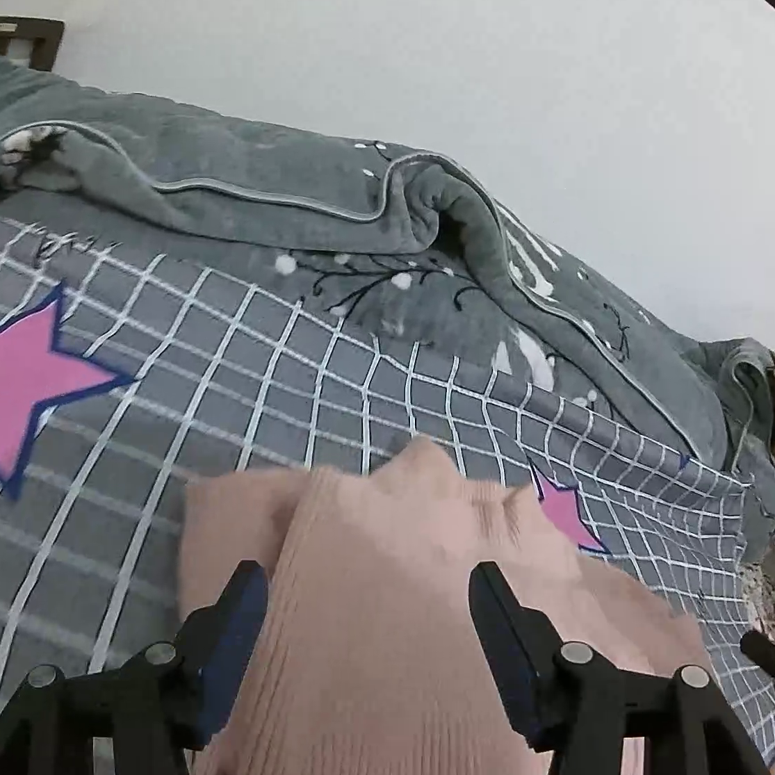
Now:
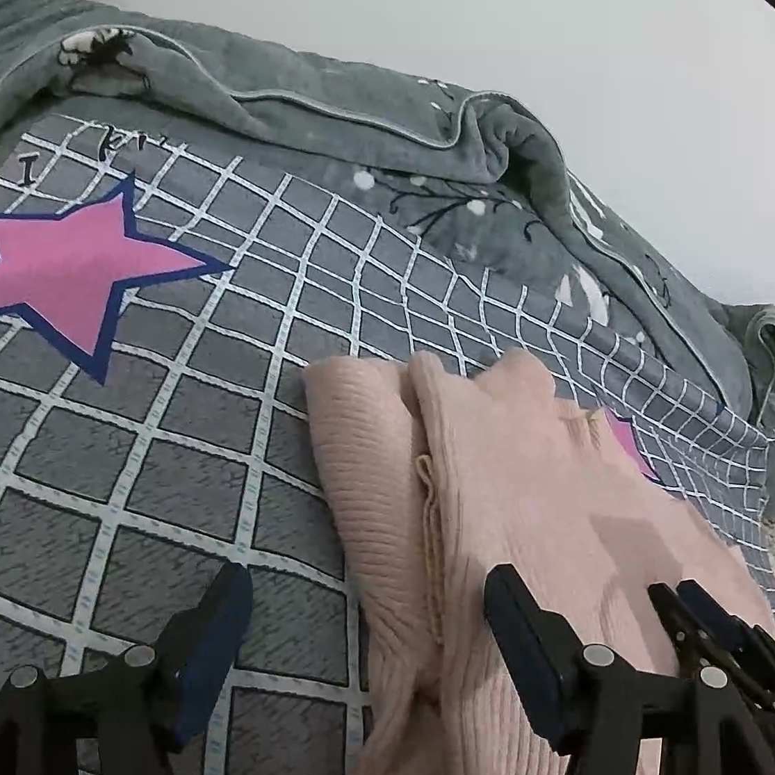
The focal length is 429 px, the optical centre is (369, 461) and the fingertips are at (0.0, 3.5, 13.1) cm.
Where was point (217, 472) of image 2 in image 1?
[92, 585]
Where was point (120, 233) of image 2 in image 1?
[45, 349]
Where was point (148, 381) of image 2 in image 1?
[51, 501]
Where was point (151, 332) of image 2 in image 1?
[59, 453]
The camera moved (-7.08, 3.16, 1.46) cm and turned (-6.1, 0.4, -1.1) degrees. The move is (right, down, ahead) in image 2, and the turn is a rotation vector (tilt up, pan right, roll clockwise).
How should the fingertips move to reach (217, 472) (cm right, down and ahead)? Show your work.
Match in image 1: (92, 585)
Lens distortion: too large to triangulate
Depth by eye ≈ 14.4 cm
Right of the camera ≈ -5.3 cm
Down from the camera ≈ 0.4 cm
Offset = (right, down, depth) - fingertips = (-5.3, 0.4, 14.4) - (0.0, 3.5, 13.1) = (-5.3, -3.1, 1.3) cm
Between the fingers? no
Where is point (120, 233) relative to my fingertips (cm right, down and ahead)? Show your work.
Match in image 1: (45, 349)
Lens distortion: too large to triangulate
Depth by eye ≈ 19.8 cm
Right of the camera ≈ -14.9 cm
Down from the camera ≈ -13.7 cm
Offset = (right, down, depth) - fingertips = (-14.9, -13.7, 19.8) - (0.0, 3.5, 13.1) = (-14.9, -17.2, 6.7) cm
Between the fingers? no
